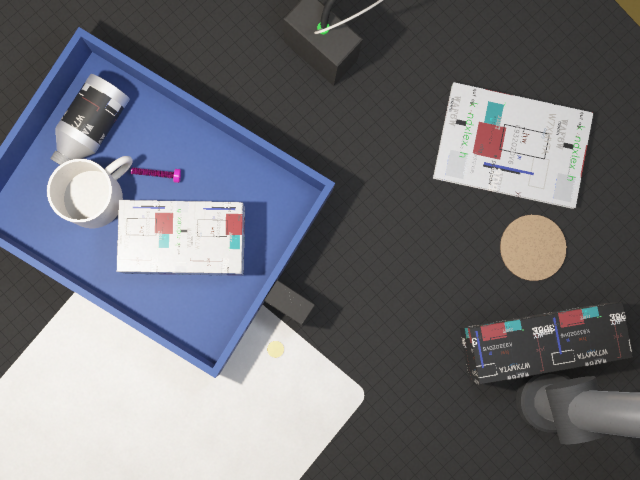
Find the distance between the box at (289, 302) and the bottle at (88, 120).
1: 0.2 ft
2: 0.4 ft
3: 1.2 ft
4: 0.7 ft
3

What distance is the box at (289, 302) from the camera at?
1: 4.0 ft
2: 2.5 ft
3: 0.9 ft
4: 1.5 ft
1

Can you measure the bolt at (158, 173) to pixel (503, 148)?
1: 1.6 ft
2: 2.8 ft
1

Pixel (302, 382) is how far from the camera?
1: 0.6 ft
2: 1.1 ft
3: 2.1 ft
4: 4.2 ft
4

